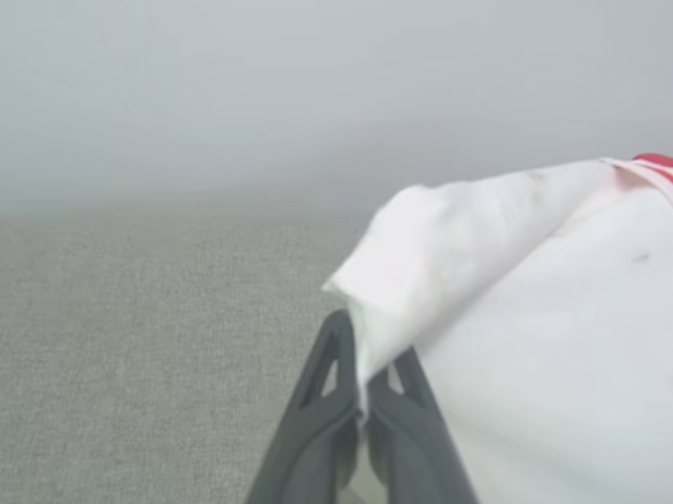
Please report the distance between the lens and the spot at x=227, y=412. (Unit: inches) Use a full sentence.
Relative to the camera, the spot at x=227, y=412 sits at a depth of 10.9 inches.

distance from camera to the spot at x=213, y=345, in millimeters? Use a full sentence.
From the lens, the spot at x=213, y=345 is about 310 millimeters away.

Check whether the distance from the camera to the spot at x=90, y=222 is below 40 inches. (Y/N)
Y

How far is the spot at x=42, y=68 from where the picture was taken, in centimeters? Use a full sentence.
The range from the camera to the spot at x=42, y=68 is 47.9 centimeters.

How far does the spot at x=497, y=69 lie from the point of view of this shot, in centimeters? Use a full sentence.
Along the camera's viewing axis, the spot at x=497, y=69 is 50.3 centimeters out.

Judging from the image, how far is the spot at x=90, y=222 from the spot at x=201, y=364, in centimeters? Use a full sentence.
The estimated distance from the spot at x=201, y=364 to the spot at x=90, y=222 is 17.1 centimeters.

